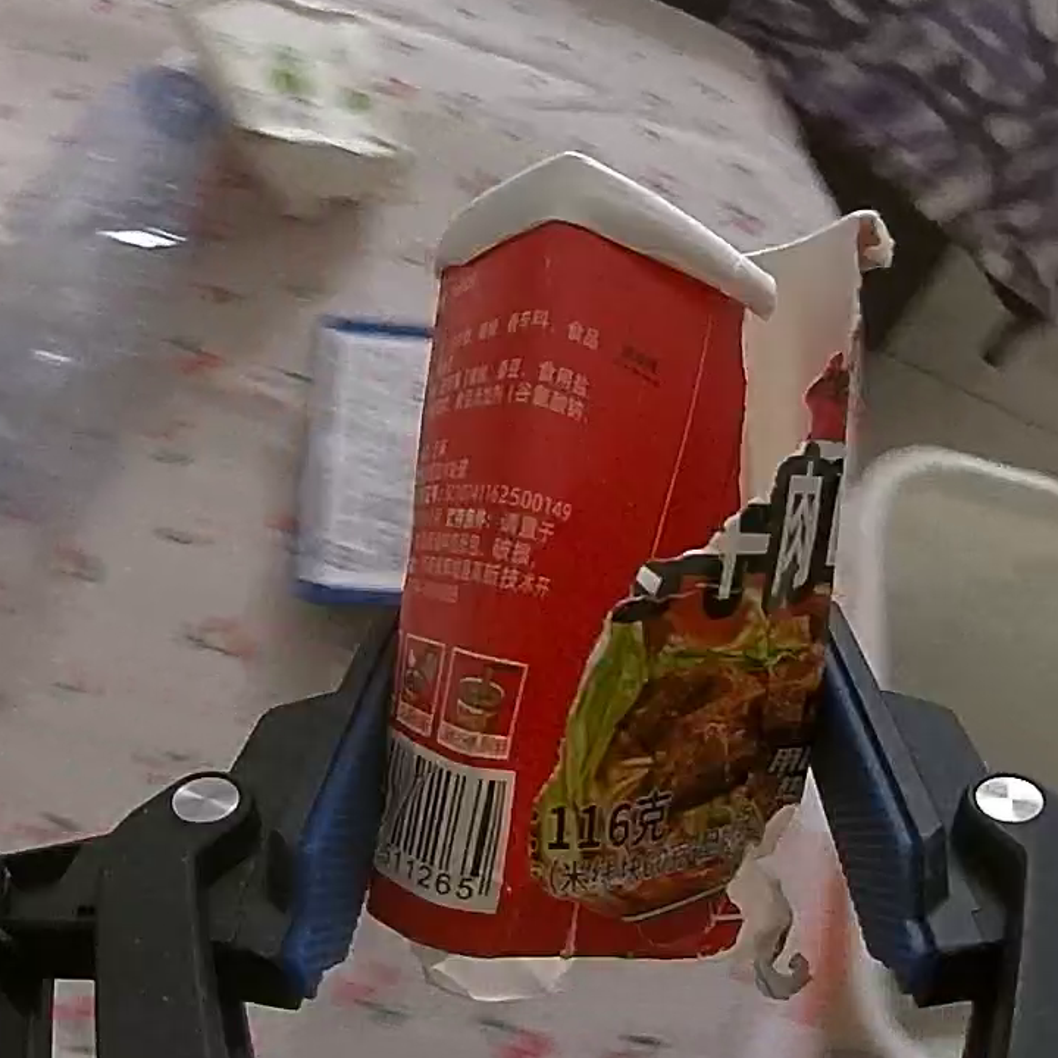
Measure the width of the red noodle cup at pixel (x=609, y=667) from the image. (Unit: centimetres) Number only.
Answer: 4.7
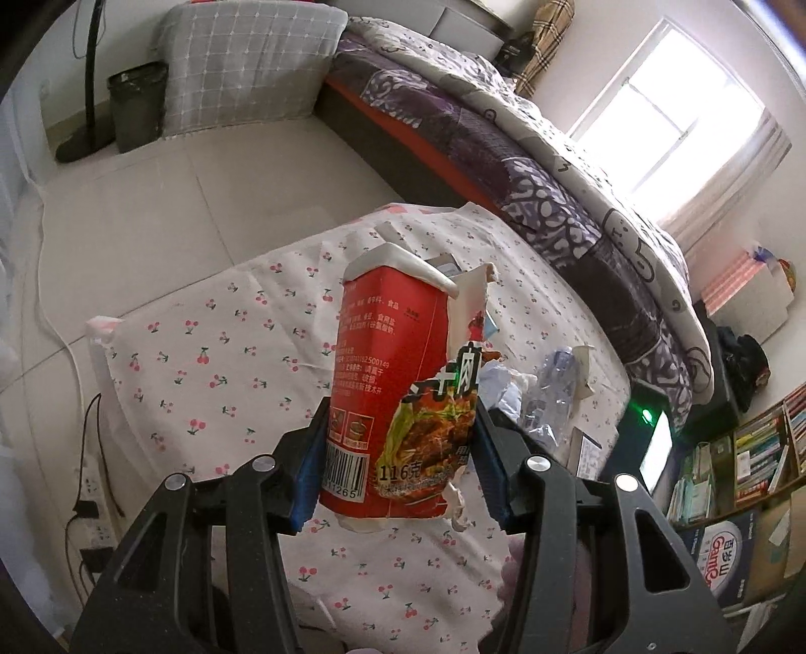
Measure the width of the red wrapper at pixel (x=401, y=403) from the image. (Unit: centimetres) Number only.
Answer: 4.7
